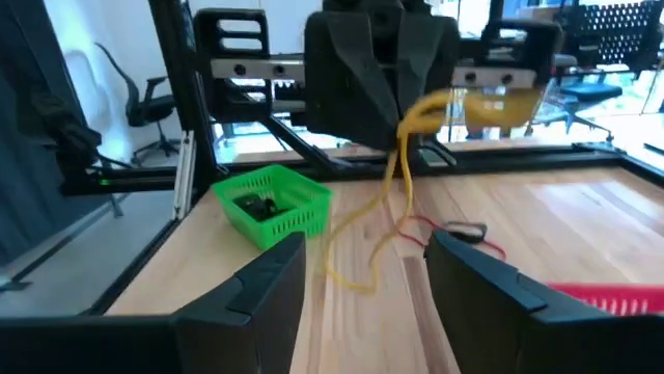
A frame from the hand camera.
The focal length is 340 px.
(1) Is a rightward sweep from the image centre the one that risks meeting the red basket near (624, 300)?
Solution: Yes
(2) Looking at this photo's reflection in a mirror, which side of the picture is the red basket near (624, 300) on, left or right?
Solution: Left
